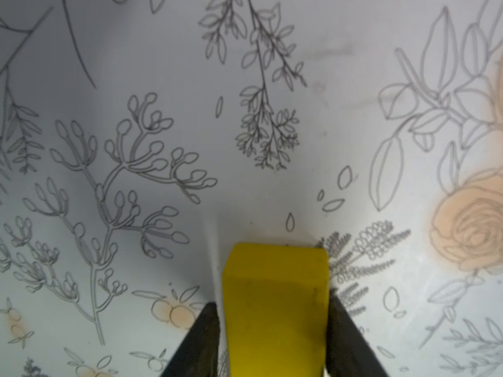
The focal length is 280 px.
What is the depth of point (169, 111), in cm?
8.4
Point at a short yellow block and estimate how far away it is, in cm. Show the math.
Position in the image: (275, 277)
Edge pixels: (226, 324), (326, 324)
Size in pixels = 326 - 226 = 100 px
Physical size: about 3.0 cm
Depth = focal length * physical size / size in pixels = 280 * 3.0 / 100 = 8.4 cm
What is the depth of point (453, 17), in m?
0.067
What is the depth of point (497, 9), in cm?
6.5
